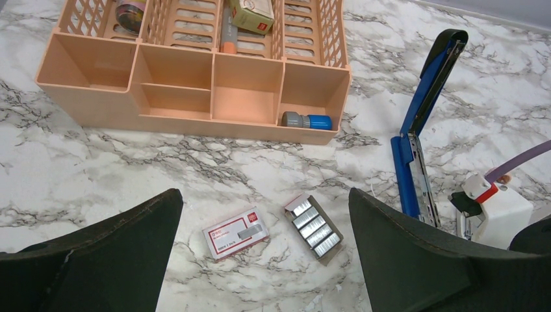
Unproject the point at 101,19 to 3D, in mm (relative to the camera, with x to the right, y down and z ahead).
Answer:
(-240, -189, 378)

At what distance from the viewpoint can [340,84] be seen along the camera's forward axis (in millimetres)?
363

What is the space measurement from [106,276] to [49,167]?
12.59 inches

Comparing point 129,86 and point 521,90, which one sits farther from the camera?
point 521,90

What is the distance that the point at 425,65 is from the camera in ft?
1.188

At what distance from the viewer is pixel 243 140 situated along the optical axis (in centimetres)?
37.9

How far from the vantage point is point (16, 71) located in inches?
13.86

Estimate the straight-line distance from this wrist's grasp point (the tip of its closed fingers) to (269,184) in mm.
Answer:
215

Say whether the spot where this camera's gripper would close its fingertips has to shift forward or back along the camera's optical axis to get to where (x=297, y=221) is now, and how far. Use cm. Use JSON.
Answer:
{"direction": "forward", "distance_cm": 19.6}

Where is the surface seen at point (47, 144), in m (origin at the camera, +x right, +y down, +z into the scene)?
(-0.273, -0.017, 0.328)

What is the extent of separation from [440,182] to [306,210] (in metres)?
0.219

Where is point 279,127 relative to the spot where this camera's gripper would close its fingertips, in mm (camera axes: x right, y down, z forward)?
(8, -58, 202)

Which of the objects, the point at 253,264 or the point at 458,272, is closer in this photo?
the point at 458,272

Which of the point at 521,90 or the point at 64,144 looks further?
the point at 521,90

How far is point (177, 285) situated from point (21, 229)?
0.173m

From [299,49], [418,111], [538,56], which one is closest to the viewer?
[418,111]

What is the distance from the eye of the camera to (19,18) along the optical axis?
0.379 m

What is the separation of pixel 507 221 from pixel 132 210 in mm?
297

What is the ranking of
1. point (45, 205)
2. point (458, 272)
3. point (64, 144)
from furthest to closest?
1. point (64, 144)
2. point (45, 205)
3. point (458, 272)

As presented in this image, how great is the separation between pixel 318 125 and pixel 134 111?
8.79 inches

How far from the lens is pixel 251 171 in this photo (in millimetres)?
366

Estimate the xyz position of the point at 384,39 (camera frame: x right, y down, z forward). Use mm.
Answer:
(189, -213, 498)

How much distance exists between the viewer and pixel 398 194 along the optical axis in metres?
0.395

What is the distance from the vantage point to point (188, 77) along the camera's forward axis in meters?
0.346

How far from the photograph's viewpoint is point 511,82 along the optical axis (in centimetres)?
52.5

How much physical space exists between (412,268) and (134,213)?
0.315 feet

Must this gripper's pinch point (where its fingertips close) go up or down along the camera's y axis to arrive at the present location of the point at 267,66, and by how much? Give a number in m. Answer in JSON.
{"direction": "up", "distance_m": 0.128}
